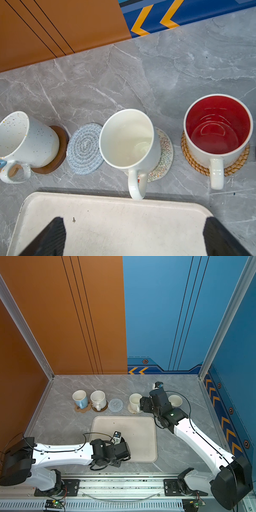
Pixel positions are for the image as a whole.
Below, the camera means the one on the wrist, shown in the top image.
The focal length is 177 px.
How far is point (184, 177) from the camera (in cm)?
30.3
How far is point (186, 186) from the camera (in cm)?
29.6
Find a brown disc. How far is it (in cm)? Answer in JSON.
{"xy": [61, 151], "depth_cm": 39.9}
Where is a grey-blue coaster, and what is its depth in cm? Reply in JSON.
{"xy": [84, 150], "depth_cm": 38.4}
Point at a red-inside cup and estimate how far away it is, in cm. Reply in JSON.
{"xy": [218, 131], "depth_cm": 30.2}
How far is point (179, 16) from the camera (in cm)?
45.8
